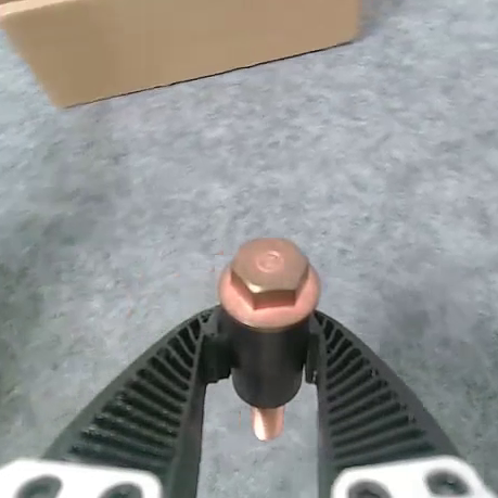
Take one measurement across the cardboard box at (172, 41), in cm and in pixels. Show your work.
Real size ≈ 18.3 cm
Edges: (11, 41), (346, 41)
Apparent size = 346 - 11 = 335 px
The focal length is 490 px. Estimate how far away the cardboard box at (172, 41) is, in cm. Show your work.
Depth = focal length * real size / apparent size = 490 * 18.3 / 335 = 26.8 cm
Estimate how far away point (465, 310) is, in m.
0.224
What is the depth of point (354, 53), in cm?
29.8
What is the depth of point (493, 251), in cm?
23.6
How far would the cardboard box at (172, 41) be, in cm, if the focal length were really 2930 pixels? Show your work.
Depth = focal length * real size / apparent size = 2930 * 18.3 / 335 = 160.1 cm
